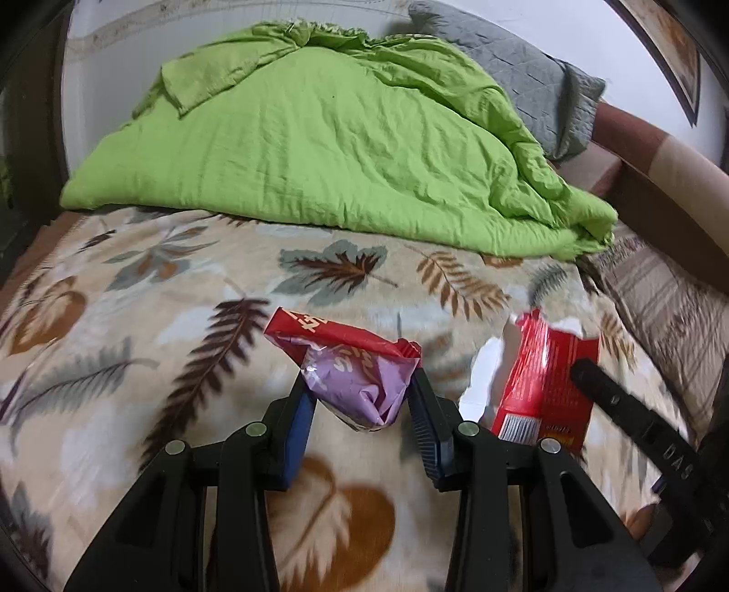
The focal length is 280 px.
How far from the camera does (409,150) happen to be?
0.46 m

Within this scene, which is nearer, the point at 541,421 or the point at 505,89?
the point at 541,421

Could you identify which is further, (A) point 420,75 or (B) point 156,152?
(A) point 420,75

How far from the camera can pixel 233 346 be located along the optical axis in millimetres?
244

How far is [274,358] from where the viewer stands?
24.8 cm

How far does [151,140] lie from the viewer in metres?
0.32

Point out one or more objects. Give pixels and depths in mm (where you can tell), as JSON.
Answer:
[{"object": "grey quilted pillow", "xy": [524, 64]}, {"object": "rumpled green duvet", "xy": [319, 137], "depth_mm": 414}, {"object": "leaf-patterned blanket", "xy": [182, 319], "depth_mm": 242}]

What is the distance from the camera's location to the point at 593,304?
0.43m

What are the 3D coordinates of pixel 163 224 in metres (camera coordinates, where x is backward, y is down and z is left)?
(-0.338, -0.122, 0.305)

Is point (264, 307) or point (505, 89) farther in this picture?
point (505, 89)

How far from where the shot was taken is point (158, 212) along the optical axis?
1.190 feet

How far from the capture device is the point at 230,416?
0.20 metres

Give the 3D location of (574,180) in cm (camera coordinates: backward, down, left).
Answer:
(-65.3, -40.1, -68.7)

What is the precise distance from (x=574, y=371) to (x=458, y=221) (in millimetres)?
373

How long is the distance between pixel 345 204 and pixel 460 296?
0.22 metres

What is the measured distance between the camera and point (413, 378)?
106 millimetres

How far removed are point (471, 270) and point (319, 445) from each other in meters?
0.34

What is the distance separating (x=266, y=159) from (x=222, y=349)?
12.05 inches
